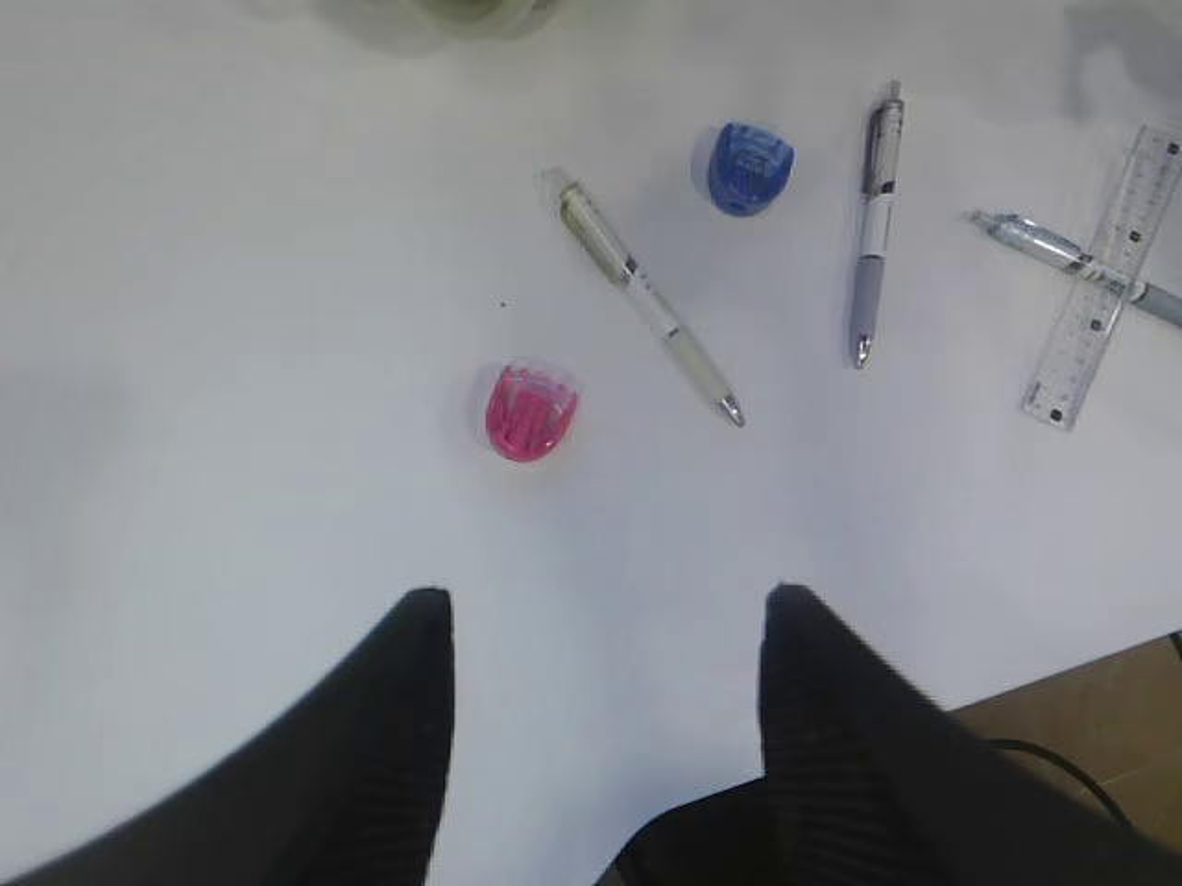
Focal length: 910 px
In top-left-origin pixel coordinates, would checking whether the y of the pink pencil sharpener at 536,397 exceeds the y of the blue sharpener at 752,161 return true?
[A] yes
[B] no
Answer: A
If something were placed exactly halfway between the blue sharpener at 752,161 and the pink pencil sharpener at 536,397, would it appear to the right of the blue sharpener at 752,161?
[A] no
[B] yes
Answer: A
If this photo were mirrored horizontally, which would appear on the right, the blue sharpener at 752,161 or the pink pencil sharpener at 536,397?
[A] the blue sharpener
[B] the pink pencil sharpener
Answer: B
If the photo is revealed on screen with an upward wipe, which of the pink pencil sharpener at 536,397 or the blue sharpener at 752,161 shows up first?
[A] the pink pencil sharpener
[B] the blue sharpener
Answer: A
